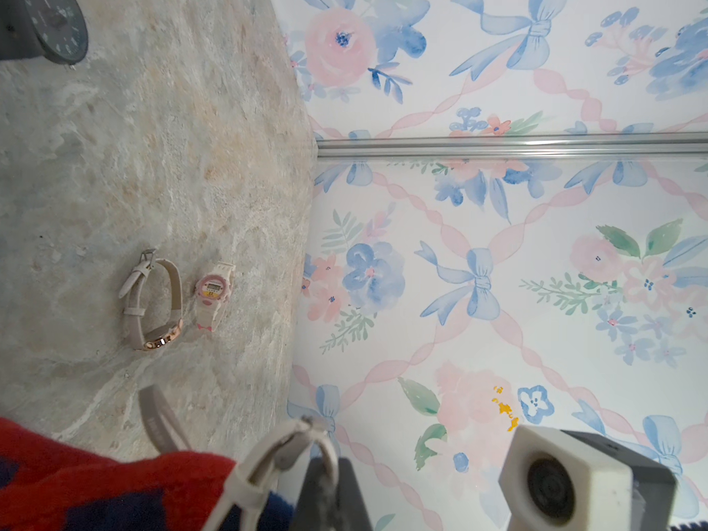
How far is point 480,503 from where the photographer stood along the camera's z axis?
0.60m

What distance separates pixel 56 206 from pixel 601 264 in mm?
817

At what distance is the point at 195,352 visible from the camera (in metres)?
0.33

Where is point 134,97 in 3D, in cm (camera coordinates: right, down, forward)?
(-15.9, -11.4, 24.1)

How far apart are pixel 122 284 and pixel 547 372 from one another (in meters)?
0.69

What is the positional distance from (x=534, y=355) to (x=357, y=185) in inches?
18.80

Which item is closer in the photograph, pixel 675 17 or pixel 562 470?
pixel 562 470

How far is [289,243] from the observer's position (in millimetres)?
604

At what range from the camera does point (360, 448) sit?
657 mm

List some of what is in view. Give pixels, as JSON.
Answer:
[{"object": "cloth", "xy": [59, 475]}]

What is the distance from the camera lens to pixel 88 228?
0.21 m

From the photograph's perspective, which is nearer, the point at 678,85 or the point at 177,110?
the point at 177,110

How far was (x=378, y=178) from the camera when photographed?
780 millimetres

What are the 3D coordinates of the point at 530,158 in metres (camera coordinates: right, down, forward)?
(0.371, -0.210, 0.763)

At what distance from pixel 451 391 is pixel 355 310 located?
0.24 meters

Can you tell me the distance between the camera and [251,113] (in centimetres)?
42.9

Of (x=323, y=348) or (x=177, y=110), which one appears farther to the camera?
(x=323, y=348)

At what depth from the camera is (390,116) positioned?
70.8 cm
